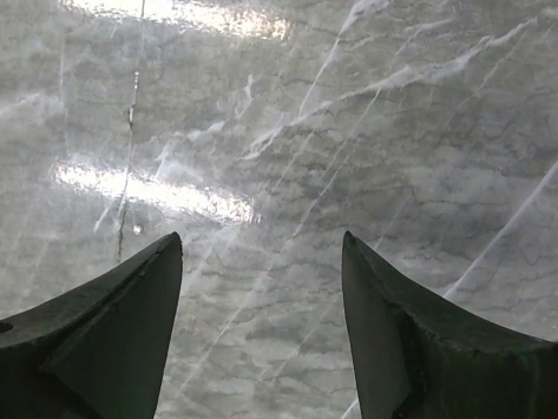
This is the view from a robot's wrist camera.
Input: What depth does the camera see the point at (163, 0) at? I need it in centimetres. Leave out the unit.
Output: 20
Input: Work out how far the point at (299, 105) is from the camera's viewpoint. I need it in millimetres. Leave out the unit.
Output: 201
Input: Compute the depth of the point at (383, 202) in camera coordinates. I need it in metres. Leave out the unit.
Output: 0.21
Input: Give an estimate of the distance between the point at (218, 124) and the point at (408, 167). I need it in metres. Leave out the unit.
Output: 0.09
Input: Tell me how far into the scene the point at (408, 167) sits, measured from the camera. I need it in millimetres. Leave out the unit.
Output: 202
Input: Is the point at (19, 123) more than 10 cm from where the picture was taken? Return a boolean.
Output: true
